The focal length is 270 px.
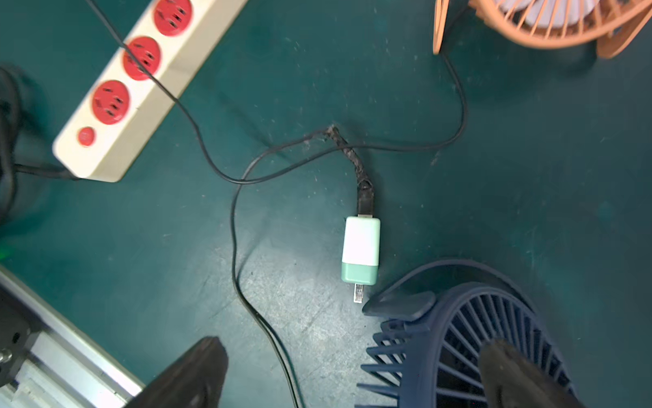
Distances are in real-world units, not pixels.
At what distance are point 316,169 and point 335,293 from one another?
106 mm

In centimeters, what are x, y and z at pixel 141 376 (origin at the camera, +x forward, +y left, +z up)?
(27.1, 17.0, -15.0)

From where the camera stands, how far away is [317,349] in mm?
245

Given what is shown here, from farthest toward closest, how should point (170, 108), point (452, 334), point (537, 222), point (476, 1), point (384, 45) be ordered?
point (170, 108), point (384, 45), point (537, 222), point (476, 1), point (452, 334)

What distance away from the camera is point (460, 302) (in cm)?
14.7

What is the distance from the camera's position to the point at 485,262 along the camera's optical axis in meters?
0.22

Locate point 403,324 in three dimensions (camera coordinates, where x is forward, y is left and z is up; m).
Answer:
(0.153, -0.045, -0.063)

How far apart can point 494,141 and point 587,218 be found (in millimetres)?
95

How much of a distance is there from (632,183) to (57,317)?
0.53 meters

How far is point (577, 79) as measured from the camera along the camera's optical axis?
217 mm

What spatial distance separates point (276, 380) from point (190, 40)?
0.29m

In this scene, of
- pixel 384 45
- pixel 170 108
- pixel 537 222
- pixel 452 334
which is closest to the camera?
pixel 452 334

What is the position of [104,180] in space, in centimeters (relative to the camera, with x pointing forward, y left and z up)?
(27.6, 20.8, 2.1)

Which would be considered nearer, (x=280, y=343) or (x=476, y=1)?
(x=476, y=1)

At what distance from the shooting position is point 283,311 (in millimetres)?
252

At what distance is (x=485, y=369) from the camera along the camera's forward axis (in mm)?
86

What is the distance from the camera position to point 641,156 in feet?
0.68

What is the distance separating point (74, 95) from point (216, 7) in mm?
176

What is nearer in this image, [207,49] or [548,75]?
[548,75]

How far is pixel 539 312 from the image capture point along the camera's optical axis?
8.45 inches

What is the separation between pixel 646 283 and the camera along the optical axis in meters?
0.20

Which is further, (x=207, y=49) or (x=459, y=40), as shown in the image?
(x=207, y=49)
